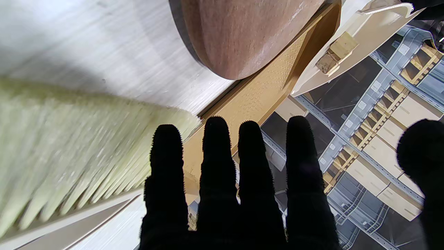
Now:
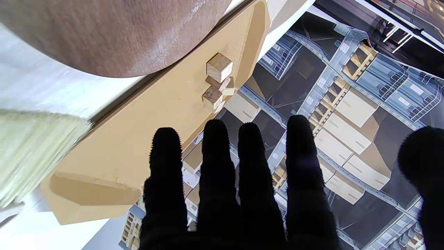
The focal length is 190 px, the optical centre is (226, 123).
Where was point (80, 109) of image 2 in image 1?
[194, 106]
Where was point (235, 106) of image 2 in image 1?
[283, 108]
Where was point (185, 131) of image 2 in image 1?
hidden
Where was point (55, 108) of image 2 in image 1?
[182, 104]
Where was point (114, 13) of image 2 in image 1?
[252, 23]
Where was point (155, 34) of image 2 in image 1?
[265, 40]
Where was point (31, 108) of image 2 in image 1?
[171, 104]
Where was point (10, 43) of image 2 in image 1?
[180, 49]
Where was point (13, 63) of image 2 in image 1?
[176, 66]
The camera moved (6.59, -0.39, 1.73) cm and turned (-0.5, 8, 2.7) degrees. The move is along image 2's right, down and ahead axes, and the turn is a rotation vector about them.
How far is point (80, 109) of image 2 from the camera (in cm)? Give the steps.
Same point in image 1: (194, 106)
Lens distortion: small
Corrected for the turn = (194, 106) rotated by (0.5, -8, -2.7) degrees = (165, 106)
Shift in x = 165 - 80 = 85 px
Pixels from centre = 165 - 226 = -61 px
Depth = (focal length · move right - pixels from centre · move ahead) / shift = (190 · 6.59 - (-61) · 1.73) / 85 = (1252.1 - (-105.53)) / 85 = 1357.63 / 85 = 16.0 cm
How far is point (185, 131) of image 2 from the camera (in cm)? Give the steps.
Same point in image 1: hidden, so can't triangulate
Estimated depth ≈ 41.0 cm
